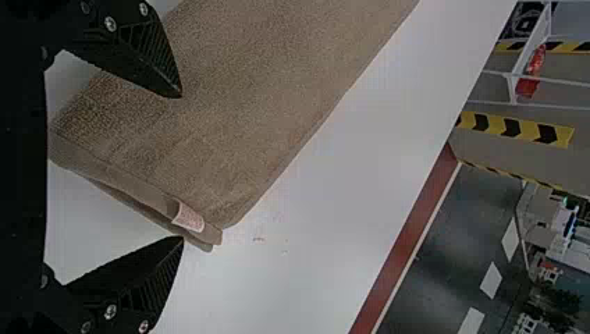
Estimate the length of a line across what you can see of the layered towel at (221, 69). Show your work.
Real size ≈ 16.5 cm
Edge pixels: (165, 22), (306, 140)
Size in the image = √((306 - 165)² + (140 - 22)²) = 184 px
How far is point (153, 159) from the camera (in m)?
0.225
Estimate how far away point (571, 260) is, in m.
9.293
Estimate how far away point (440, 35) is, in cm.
46.3
